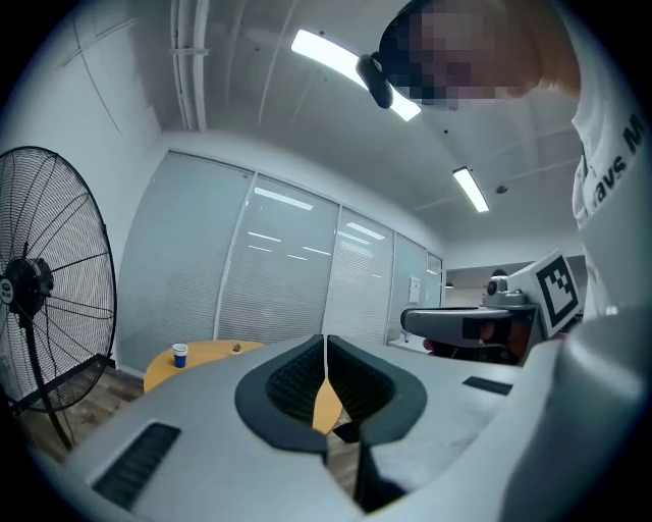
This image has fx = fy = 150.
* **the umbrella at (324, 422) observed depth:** Umbrella not found.
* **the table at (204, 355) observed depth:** 0.68 meters.
